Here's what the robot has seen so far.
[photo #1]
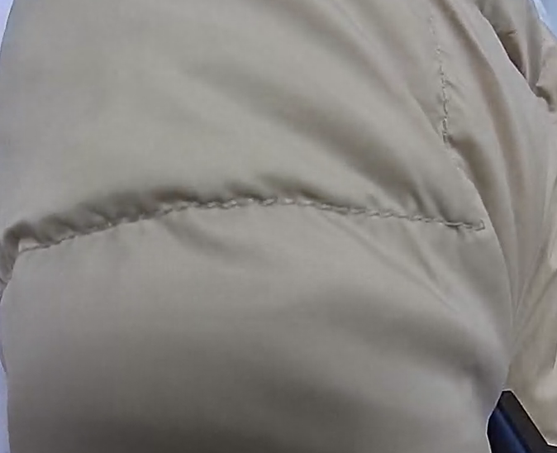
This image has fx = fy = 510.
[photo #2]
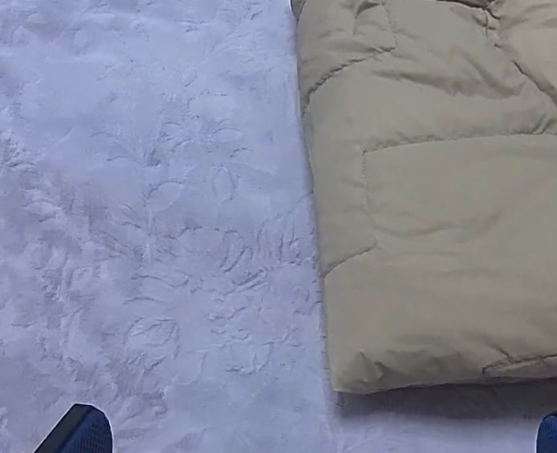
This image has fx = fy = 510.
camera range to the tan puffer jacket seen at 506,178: 10.1 inches
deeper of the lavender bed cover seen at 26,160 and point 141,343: the lavender bed cover seen at 26,160
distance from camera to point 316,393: 12.0 inches
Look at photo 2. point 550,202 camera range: 9.6 inches
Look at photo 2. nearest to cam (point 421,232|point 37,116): point 421,232
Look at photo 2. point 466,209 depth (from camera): 10.0 inches
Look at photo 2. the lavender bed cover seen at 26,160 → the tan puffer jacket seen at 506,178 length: 14.8 inches
